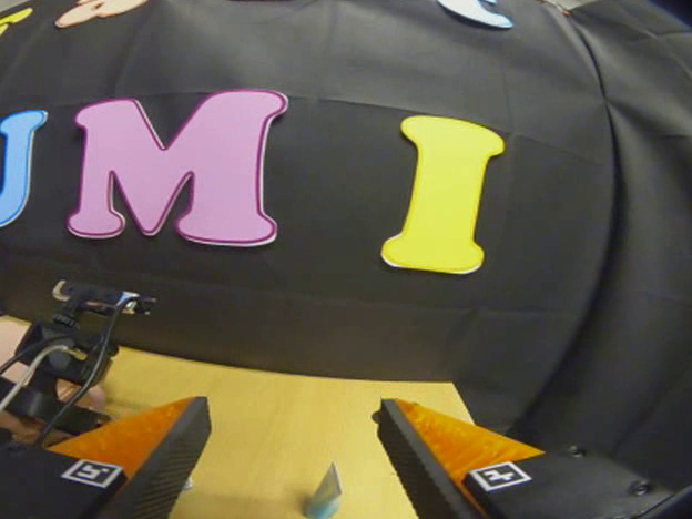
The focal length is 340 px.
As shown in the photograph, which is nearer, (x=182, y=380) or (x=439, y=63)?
(x=439, y=63)

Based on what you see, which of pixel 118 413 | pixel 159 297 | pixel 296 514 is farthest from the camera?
pixel 159 297

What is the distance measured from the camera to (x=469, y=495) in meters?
0.061

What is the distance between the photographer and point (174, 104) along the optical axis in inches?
15.69

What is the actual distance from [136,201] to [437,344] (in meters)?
0.566

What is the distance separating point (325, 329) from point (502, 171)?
412mm

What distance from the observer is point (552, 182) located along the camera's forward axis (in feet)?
1.534

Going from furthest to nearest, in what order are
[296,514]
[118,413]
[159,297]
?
1. [159,297]
2. [118,413]
3. [296,514]

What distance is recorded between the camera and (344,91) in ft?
1.372

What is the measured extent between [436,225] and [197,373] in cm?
50.0

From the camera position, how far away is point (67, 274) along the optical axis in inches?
18.62

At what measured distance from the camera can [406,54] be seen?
1.322ft

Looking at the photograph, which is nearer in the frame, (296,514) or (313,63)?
(296,514)

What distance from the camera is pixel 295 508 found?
0.255 metres

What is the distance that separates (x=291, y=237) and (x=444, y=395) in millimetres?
412

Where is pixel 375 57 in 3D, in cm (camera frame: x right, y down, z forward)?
(6.0, -34.4, 40.3)

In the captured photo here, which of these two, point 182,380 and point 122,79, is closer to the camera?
point 122,79

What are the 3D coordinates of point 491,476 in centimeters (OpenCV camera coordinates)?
(4.3, 6.3, 6.4)

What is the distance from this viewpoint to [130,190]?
43.3 centimetres

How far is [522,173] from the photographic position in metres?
0.463

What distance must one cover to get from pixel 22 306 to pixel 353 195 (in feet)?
2.596

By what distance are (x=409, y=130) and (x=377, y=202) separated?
13.2 cm

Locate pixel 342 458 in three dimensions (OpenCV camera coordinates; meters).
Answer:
(0.006, 0.286, 0.358)
